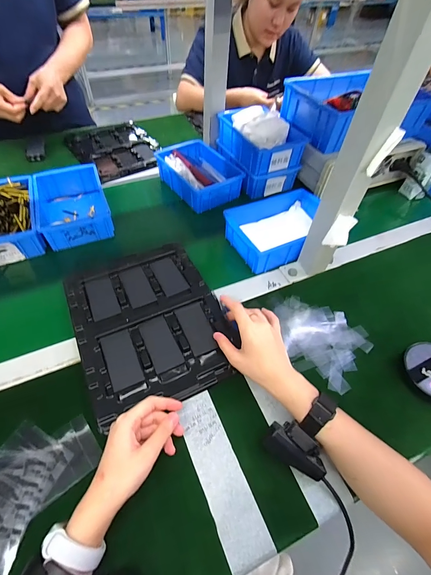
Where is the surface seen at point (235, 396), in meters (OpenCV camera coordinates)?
(0.028, 0.154, 0.403)

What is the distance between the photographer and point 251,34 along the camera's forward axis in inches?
38.46

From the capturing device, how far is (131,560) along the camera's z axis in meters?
0.29

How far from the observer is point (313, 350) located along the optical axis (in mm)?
454

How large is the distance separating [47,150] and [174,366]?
2.458 ft

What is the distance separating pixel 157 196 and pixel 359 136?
500 mm

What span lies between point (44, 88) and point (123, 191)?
341mm

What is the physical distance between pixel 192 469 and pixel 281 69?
4.319 feet

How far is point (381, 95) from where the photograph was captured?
0.32 meters

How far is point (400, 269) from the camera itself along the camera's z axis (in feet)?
2.09

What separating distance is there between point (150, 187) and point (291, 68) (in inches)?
32.04

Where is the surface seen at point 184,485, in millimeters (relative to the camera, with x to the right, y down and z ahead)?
(-37, 231, 333)

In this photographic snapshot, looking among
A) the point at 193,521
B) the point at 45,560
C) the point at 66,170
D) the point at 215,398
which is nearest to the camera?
the point at 45,560

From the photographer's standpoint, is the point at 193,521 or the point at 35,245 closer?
the point at 193,521

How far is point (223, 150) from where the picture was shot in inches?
29.04

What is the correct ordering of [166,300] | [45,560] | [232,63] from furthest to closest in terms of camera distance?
[232,63]
[166,300]
[45,560]

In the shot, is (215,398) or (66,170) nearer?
(215,398)

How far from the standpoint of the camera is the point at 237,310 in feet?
1.31

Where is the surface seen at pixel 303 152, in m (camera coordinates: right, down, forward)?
(0.209, -0.319, 0.689)

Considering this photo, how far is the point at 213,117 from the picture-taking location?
71.6cm

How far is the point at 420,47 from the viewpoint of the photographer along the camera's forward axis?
0.933 feet

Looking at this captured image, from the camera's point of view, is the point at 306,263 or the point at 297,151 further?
the point at 297,151

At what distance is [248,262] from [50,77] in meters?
0.72
